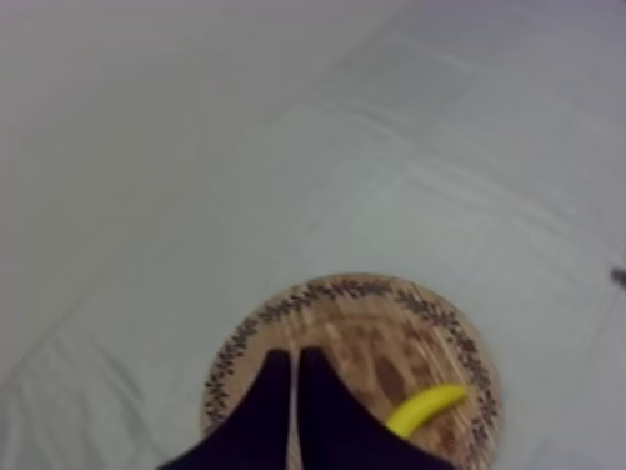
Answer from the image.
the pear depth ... pear not visible
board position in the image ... <362, 328>
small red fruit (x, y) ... no small red fruit in this image
